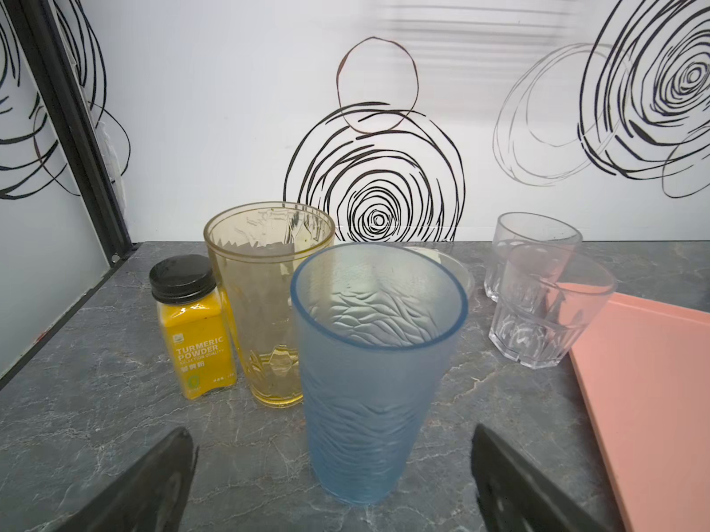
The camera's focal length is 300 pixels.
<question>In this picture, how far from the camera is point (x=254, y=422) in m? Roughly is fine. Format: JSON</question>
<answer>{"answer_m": 0.23}</answer>
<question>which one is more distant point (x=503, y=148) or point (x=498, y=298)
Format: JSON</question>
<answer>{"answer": "point (x=503, y=148)"}</answer>
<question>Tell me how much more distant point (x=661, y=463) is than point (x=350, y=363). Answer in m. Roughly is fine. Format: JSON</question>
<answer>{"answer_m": 0.12}</answer>
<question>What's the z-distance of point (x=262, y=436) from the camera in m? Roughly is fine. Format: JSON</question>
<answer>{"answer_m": 0.22}</answer>
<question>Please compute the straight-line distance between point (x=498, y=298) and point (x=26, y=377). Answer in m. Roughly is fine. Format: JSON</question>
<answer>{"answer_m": 0.44}</answer>
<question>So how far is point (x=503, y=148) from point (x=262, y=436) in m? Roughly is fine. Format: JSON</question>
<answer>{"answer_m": 0.52}</answer>
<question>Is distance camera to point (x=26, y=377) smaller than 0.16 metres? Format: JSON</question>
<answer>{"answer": false}</answer>
